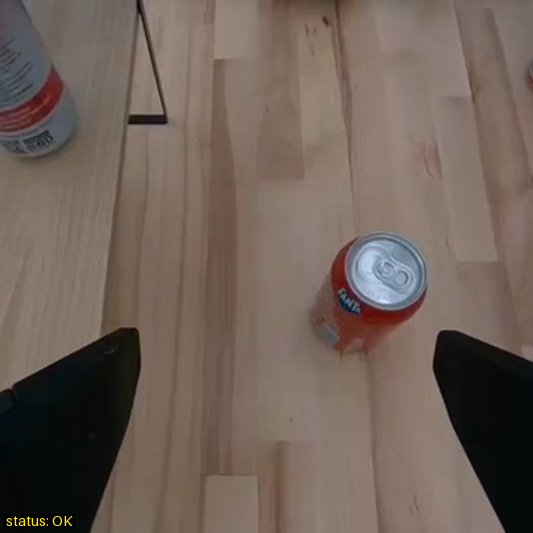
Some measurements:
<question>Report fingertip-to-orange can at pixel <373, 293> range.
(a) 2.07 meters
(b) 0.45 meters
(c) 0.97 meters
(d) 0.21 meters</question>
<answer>(d) 0.21 meters</answer>
